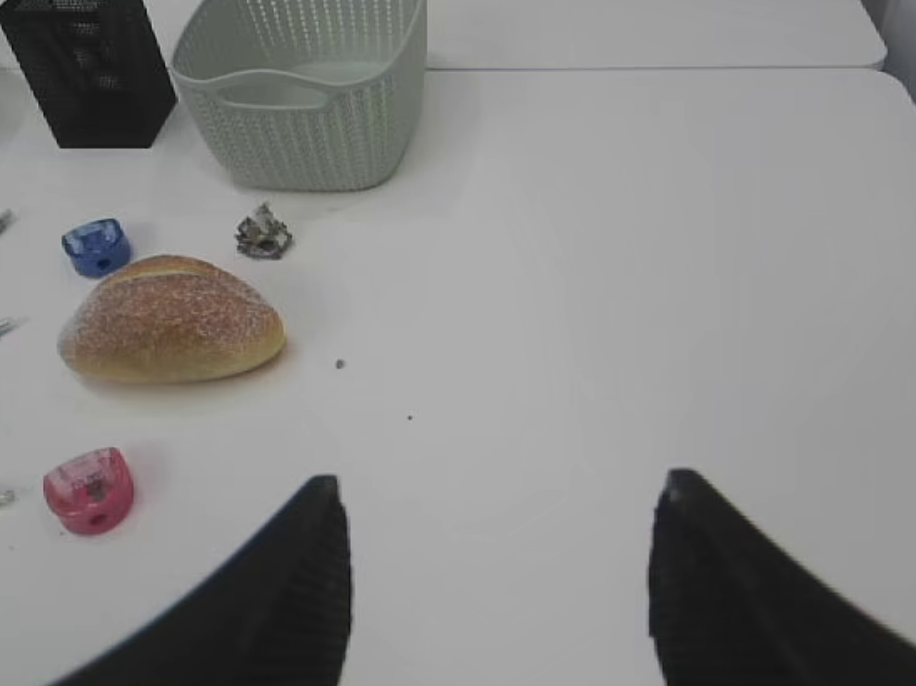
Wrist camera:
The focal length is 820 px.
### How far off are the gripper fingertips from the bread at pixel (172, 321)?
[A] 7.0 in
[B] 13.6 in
[B] 13.6 in

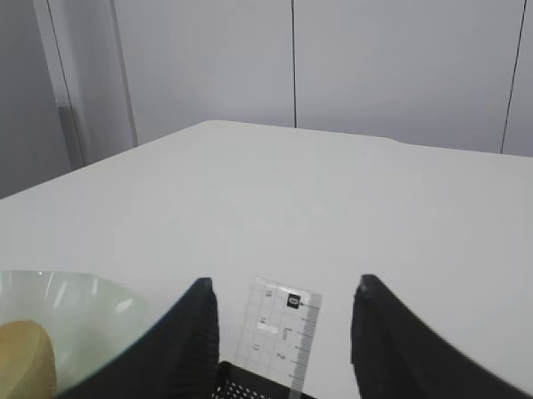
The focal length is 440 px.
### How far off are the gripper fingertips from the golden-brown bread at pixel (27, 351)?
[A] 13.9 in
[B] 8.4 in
[B] 8.4 in

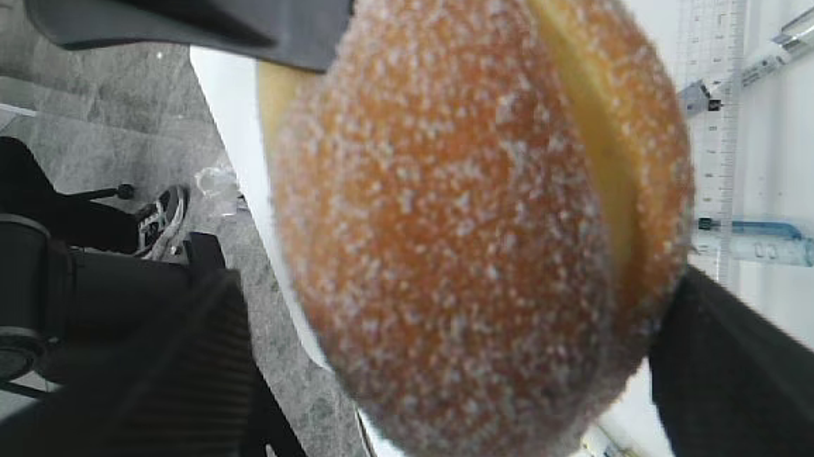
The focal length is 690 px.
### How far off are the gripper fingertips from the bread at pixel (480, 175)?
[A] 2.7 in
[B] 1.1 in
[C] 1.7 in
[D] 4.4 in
[C] 1.7 in

